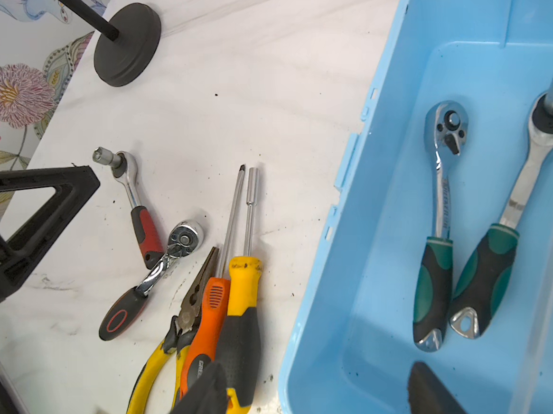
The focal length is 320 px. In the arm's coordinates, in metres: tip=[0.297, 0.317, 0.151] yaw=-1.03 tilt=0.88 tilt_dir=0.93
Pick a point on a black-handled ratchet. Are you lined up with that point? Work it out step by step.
Black-handled ratchet: at (152, 277)
Spot straight below the gripper: (395, 345)
Gap right in the picture: about -0.218 m
Gap up in the picture: about 0.051 m
Picture right, in the arm's axes = (cos(yaw), sin(yaw)) = (cos(-1.03), sin(-1.03)) = (0.515, -0.857)
Picture up, in the arm's axes = (-sin(yaw), cos(yaw)) = (0.857, 0.515)
Move = gap right * picture right + gap up * picture up = -0.218 * (0.515, -0.857) + 0.051 * (0.857, 0.515) = (-0.069, 0.213) m
Goal = tip + move = (0.297, 0.317) + (-0.069, 0.213) = (0.228, 0.530) m
Distance to move = sqrt((-0.069)^2 + 0.213^2) = 0.224 m
Lined up (within 0.02 m)? 0.224 >= 0.02, so no
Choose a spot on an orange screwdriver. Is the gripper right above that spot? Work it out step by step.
Orange screwdriver: at (210, 317)
Spot straight below the gripper: (395, 345)
Gap right in the picture: about -0.140 m
Gap up in the picture: about 0.018 m
Picture right, in the arm's axes = (cos(yaw), sin(yaw)) = (cos(-1.03), sin(-1.03)) = (0.515, -0.857)
Picture up, in the arm's axes = (-sin(yaw), cos(yaw)) = (0.857, 0.515)
Move = gap right * picture right + gap up * picture up = -0.140 * (0.515, -0.857) + 0.018 * (0.857, 0.515) = (-0.057, 0.129) m
Goal = tip + move = (0.297, 0.317) + (-0.057, 0.129) = (0.240, 0.446) m
Distance to move = sqrt((-0.057)^2 + 0.129^2) = 0.141 m
Lined up (within 0.02 m)? 0.141 >= 0.02, so no
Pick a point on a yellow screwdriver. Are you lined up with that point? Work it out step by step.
Yellow screwdriver: at (242, 317)
Spot straight below the gripper: (395, 345)
Gap right in the picture: about -0.107 m
Gap up in the picture: about 0.018 m
Picture right, in the arm's axes = (cos(yaw), sin(yaw)) = (cos(-1.03), sin(-1.03)) = (0.515, -0.857)
Picture up, in the arm's axes = (-sin(yaw), cos(yaw)) = (0.857, 0.515)
Move = gap right * picture right + gap up * picture up = -0.107 * (0.515, -0.857) + 0.018 * (0.857, 0.515) = (-0.040, 0.101) m
Goal = tip + move = (0.297, 0.317) + (-0.040, 0.101) = (0.257, 0.418) m
Distance to move = sqrt((-0.040)^2 + 0.101^2) = 0.109 m
Lined up (within 0.02 m)? 0.109 >= 0.02, so no
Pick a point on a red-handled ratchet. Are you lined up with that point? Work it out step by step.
Red-handled ratchet: at (139, 213)
Spot straight below the gripper: (395, 345)
Gap right in the picture: about -0.249 m
Gap up in the picture: about 0.113 m
Picture right, in the arm's axes = (cos(yaw), sin(yaw)) = (cos(-1.03), sin(-1.03)) = (0.515, -0.857)
Picture up, in the arm's axes = (-sin(yaw), cos(yaw)) = (0.857, 0.515)
Move = gap right * picture right + gap up * picture up = -0.249 * (0.515, -0.857) + 0.113 * (0.857, 0.515) = (-0.031, 0.272) m
Goal = tip + move = (0.297, 0.317) + (-0.031, 0.272) = (0.266, 0.589) m
Distance to move = sqrt((-0.031)^2 + 0.272^2) = 0.274 m
Lined up (within 0.02 m)? 0.274 >= 0.02, so no
